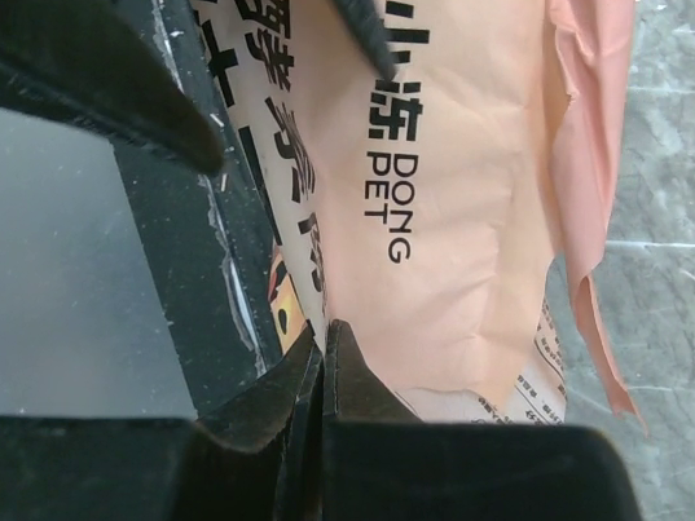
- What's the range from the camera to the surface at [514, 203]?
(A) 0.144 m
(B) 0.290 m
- (A)
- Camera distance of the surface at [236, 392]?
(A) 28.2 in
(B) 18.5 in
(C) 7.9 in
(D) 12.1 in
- (D)
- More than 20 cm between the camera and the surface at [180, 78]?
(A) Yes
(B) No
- (A)
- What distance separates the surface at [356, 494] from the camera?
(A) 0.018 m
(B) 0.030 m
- (B)
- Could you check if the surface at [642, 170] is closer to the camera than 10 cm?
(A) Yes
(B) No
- (B)
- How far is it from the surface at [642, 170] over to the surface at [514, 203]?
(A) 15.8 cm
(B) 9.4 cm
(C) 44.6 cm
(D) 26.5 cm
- (A)
